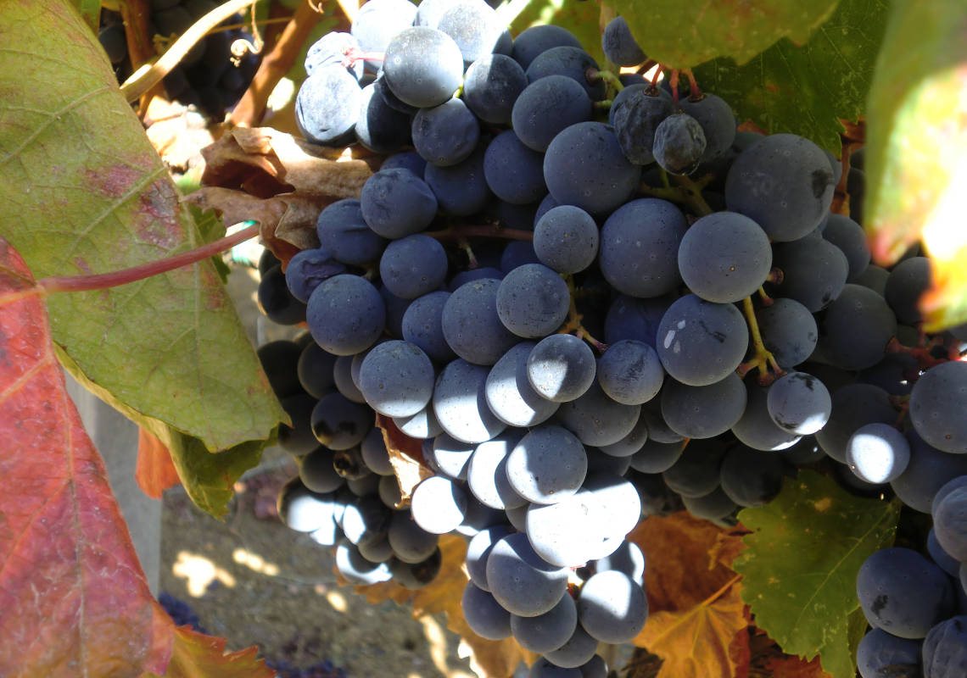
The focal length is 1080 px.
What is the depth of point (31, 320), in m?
0.17
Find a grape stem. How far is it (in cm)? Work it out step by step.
Position in the image: (145, 268)
Edge pixels: (45, 292), (257, 233)
Size in the image = sqrt((257 - 45)^2 + (292 - 233)^2) = 220 px
True size: about 3.6 cm
Depth = focal length * true size / size in the image = 1080 * 3.6 / 220 = 17.7 cm
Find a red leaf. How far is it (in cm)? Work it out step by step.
Position in the image: (153, 465)
Edge pixels: (143, 429), (160, 497)
Size in the image = sqrt((160 - 143)^2 + (497 - 429)^2) = 70 px
True size: about 1.5 cm
Depth = focal length * true size / size in the image = 1080 * 1.5 / 70 = 23.1 cm
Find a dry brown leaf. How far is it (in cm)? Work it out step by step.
Position in the image: (284, 166)
Edge pixels: (203, 154), (371, 174)
Size in the image = sqrt((371 - 203)^2 + (174 - 154)^2) = 169 px
True size: about 2.9 cm
Depth = focal length * true size / size in the image = 1080 * 2.9 / 169 = 18.5 cm
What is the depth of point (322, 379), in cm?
20.2
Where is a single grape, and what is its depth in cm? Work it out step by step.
Position in the image: (781, 186)
Edge pixels: (735, 161), (828, 209)
Size in the image = sqrt((828 - 735)^2 + (209 - 161)^2) = 105 px
True size: about 1.5 cm
Depth = focal length * true size / size in the image = 1080 * 1.5 / 105 = 15.4 cm
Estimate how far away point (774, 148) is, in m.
0.15
